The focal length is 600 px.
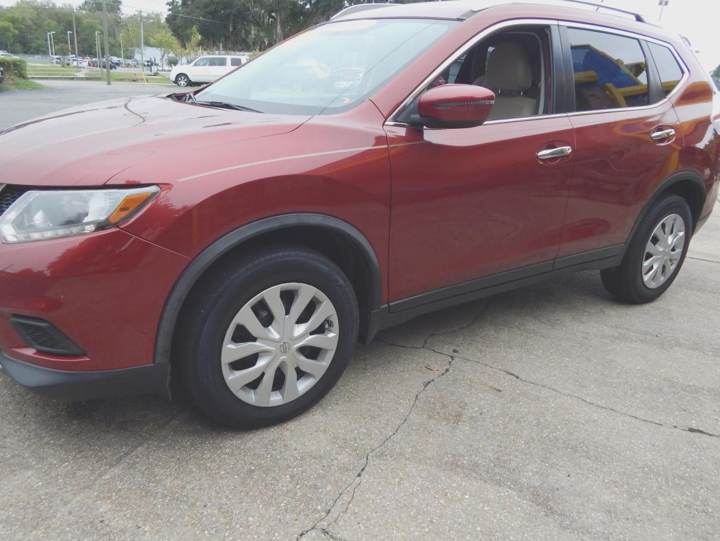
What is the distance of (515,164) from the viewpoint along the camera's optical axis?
2.93 metres

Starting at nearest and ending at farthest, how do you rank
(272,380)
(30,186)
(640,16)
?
(30,186) → (272,380) → (640,16)

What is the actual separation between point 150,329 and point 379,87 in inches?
55.7

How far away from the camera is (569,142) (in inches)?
125

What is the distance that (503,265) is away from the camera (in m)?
3.14

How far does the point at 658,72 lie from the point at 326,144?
261 centimetres

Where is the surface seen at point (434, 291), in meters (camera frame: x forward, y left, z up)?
(2.89, -0.36, -0.10)

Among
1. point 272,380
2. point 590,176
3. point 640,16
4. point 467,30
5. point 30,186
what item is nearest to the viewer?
point 30,186

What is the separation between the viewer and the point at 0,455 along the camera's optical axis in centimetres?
216

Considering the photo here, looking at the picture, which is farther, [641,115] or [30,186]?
[641,115]

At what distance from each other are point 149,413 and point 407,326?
1.63 m

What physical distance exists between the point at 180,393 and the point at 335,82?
1623mm

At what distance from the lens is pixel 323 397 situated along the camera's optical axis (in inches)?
105

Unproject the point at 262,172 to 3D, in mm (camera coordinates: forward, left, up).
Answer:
(2149, 351, 352)

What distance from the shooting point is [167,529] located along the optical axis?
1.89 meters

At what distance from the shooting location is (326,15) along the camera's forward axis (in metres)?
46.8

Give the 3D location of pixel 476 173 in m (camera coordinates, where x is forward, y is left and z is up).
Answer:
(2.78, -0.53, 0.44)

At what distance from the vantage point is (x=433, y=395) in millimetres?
2830

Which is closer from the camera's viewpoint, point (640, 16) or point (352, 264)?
point (352, 264)

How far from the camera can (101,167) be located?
6.43 feet

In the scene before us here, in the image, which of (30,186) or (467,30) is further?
(467,30)

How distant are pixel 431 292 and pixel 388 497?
106 centimetres

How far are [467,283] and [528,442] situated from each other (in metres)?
0.84
